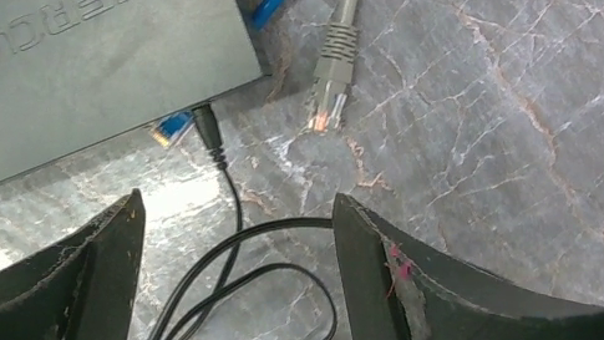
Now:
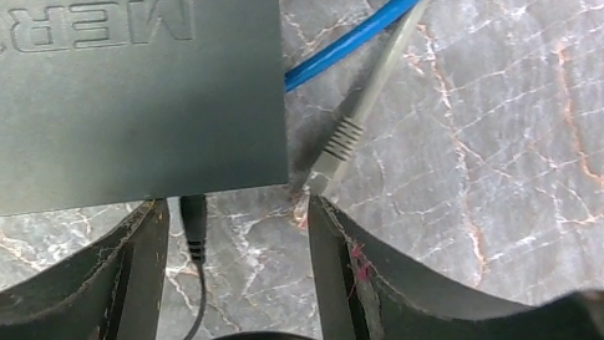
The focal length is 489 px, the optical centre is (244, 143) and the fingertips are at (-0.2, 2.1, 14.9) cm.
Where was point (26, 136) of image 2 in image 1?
[69, 93]
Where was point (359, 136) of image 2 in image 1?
[348, 35]
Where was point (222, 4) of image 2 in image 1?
out of view
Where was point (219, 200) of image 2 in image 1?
[254, 128]
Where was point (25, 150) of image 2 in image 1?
[71, 103]
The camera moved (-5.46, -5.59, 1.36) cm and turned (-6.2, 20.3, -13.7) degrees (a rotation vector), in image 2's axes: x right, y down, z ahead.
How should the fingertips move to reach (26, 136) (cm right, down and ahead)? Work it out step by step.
Same point in image 1: (69, 93)
Lens distortion: small
Corrected for the turn = (69, 93) rotated by (6.2, -20.3, 13.7) degrees = (-142, -54)
Shift in y = -54 − 136 = -190 px
Pixels from centre = -54 − 143 = -197 px
Depth = (focal length × move down − pixels from centre × move ahead) / shift = (489 × (-5.59) − (-197) × 1.36) / (-190) = (-2733.51 − (-267.92)) / (-190) = -2465.59 / (-190) = 13.0 cm
Right of the camera = (x − centre x) × depth / focal length = (26 − 244) × 13.0 / 489 = -5.8 cm
Down from the camera = (y − centre y) × depth / focal length = (136 − 143) × 13.0 / 489 = -0.2 cm
From the fingertips = (right, down, depth) − fingertips = (-5.8, -0.2, 13.0) − (-0.2, 2.1, 14.9) = (-5.6, -2.3, -1.9) cm
Between the fingers? no
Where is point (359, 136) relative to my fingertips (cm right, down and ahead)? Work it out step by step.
Same point in image 1: (348, 35)
Lens distortion: small
Corrected for the turn = (348, 35) rotated by (6.2, -20.3, 13.7) degrees = (204, -12)
Shift in x = 204 − 359 = -155 px
Pixels from centre = 204 − 244 = -40 px
Depth = (focal length × move right − pixels from centre × move ahead) / shift = (489 × (-5.46) − (-40) × 1.36) / (-155) = (-2669.94 − (-54.4)) / (-155) = -2615.54 / (-155) = 16.9 cm
Right of the camera = (x − centre x) × depth / focal length = (359 − 244) × 16.9 / 489 = 4.0 cm
Down from the camera = (y − centre y) × depth / focal length = (136 − 143) × 16.9 / 489 = -0.2 cm
From the fingertips = (right, down, depth) − fingertips = (4.0, -0.2, 16.9) − (-0.2, 2.1, 14.9) = (4.2, -2.3, 2.0) cm
Between the fingers? no
